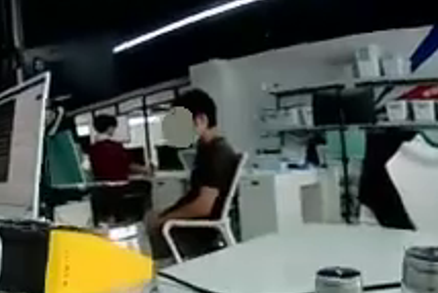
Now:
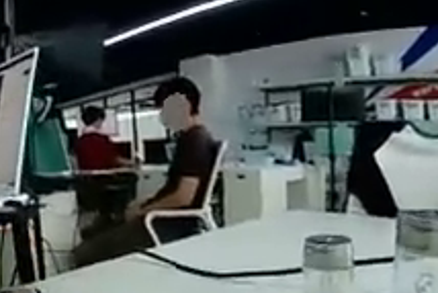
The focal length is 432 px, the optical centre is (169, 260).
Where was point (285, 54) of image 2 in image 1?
[294, 56]
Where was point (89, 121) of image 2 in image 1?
[101, 129]
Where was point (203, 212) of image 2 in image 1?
[221, 223]
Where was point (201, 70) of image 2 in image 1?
[211, 75]
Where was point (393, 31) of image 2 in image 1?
[401, 31]
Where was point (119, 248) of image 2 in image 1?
hidden
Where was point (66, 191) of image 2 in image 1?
[81, 201]
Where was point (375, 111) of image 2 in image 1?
[386, 113]
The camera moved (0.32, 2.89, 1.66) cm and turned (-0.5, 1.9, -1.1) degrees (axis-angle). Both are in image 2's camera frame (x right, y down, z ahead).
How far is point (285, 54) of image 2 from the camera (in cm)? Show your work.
In image 1: (294, 56)
Lens distortion: too large to triangulate
Estimated depth ≈ 539.5 cm
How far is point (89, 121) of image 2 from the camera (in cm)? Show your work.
In image 1: (101, 129)
Lens distortion: too large to triangulate
Estimated depth ≈ 440.2 cm
